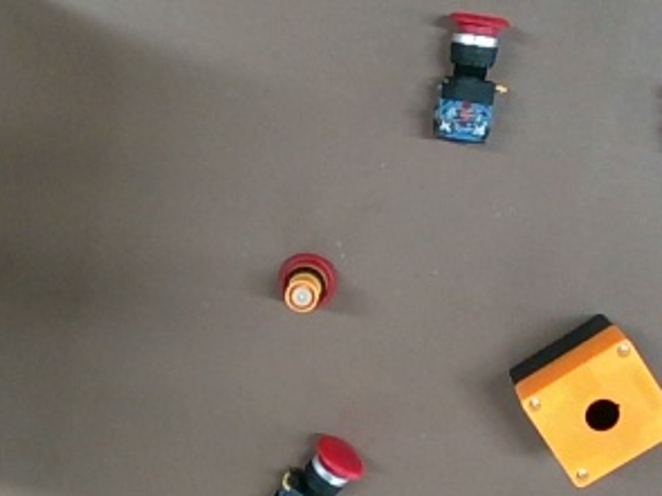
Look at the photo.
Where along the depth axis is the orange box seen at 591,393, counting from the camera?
Around 54.4 centimeters.
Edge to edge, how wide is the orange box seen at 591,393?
Probably around 7.9 centimeters.
